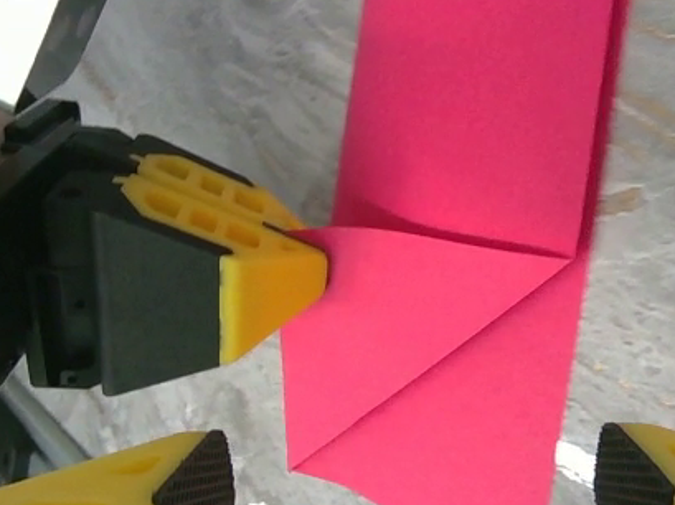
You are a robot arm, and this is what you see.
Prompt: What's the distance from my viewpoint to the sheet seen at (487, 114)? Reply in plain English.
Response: About 185 millimeters from the camera.

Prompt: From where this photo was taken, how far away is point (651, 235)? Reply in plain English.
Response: About 153 millimeters.

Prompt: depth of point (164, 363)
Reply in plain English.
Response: Depth: 187 millimeters.

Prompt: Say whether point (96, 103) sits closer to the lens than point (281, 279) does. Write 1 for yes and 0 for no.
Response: 0

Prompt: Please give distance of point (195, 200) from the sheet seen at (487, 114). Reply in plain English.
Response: Somewhere around 88 millimeters.

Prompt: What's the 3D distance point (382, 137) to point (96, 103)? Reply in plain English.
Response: 211 millimeters

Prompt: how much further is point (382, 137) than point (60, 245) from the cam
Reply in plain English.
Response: Something like 40 millimeters.

